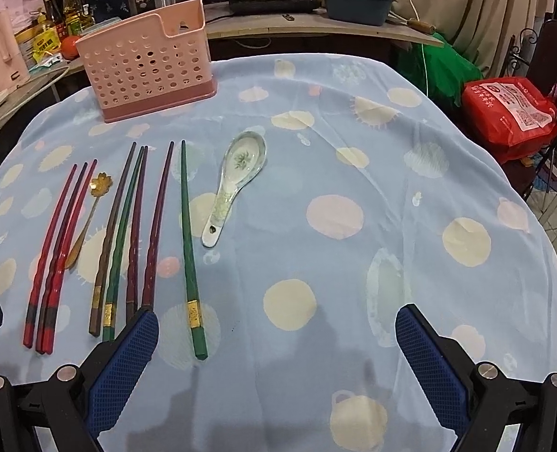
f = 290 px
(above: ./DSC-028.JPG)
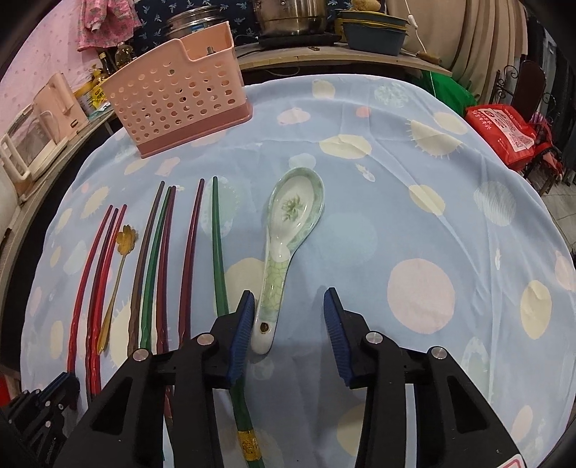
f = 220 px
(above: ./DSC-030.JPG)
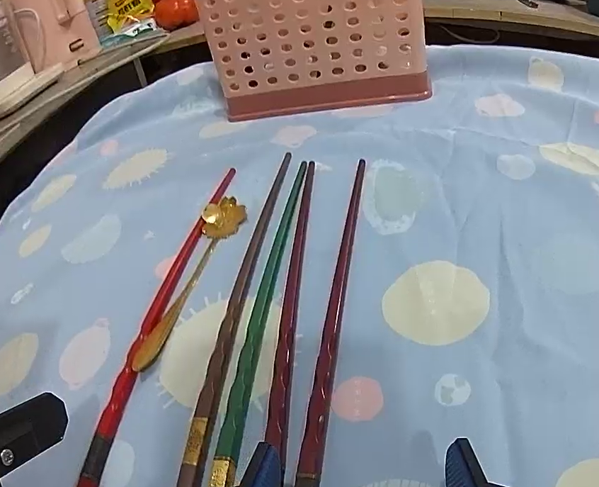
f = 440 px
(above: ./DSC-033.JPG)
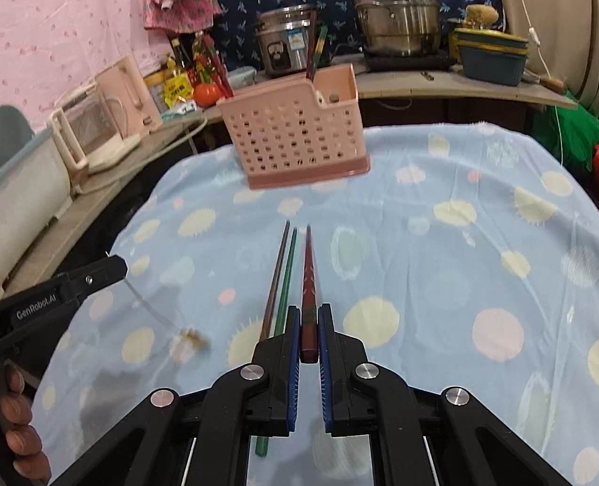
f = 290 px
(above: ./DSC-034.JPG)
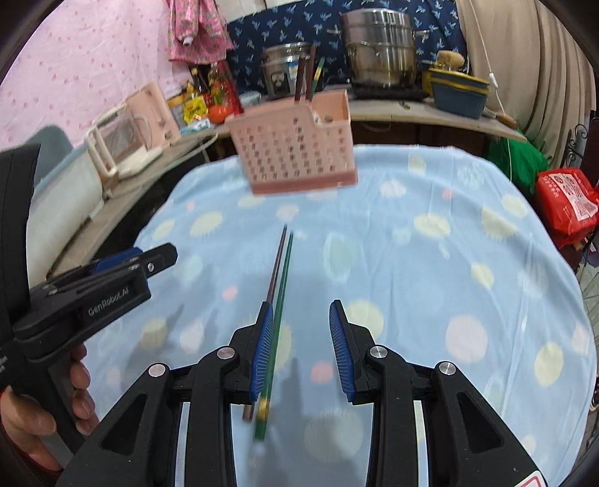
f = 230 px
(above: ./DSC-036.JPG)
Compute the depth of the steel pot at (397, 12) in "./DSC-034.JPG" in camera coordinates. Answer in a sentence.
Along the camera's viewing axis, the steel pot at (397, 12) in "./DSC-034.JPG" is 23.5 inches out.

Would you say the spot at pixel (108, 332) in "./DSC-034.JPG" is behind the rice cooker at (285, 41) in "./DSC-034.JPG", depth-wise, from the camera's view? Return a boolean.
false

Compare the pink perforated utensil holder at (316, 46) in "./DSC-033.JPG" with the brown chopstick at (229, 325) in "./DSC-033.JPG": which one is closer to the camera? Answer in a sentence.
Comparing how far the pink perforated utensil holder at (316, 46) in "./DSC-033.JPG" and the brown chopstick at (229, 325) in "./DSC-033.JPG" are from the camera, the nearer is the brown chopstick.

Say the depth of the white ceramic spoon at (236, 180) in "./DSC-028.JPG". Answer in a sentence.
The white ceramic spoon at (236, 180) in "./DSC-028.JPG" appears at a camera distance of 10.6 inches.

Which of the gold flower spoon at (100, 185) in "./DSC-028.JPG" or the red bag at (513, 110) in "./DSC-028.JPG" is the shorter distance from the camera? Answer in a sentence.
Measured from the camera, the closer of the gold flower spoon at (100, 185) in "./DSC-028.JPG" and the red bag at (513, 110) in "./DSC-028.JPG" is the gold flower spoon.

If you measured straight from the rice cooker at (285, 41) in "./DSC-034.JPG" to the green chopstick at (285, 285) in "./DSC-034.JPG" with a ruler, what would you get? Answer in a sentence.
As the crow flies, the rice cooker at (285, 41) in "./DSC-034.JPG" to the green chopstick at (285, 285) in "./DSC-034.JPG" is 34.8 inches.

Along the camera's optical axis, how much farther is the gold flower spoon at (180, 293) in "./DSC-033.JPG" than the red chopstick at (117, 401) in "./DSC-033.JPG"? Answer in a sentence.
Behind the red chopstick at (117, 401) in "./DSC-033.JPG", at a greater camera distance, sits the gold flower spoon at (180, 293) in "./DSC-033.JPG", by 1.9 inches.

